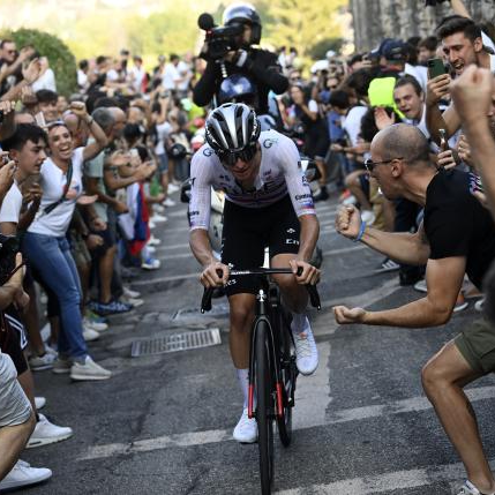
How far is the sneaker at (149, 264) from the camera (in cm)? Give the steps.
Edges: (141, 264), (161, 264)
True span across the view ≈ 27.5 cm
Span in pixels = 161 - 141 = 20 px
Focal length ≈ 1110 px
Distance from the camera = focal length × true span / span in pixels = 1110 × 27.5 / 20 = 1526.2 cm
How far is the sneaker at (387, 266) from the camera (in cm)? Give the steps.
Edges: (378, 265), (399, 265)
True span across the view ≈ 23.5 cm
Span in pixels = 399 - 378 = 21 px
Distance from the camera = focal length × true span / span in pixels = 1110 × 23.5 / 21 = 1242.1 cm
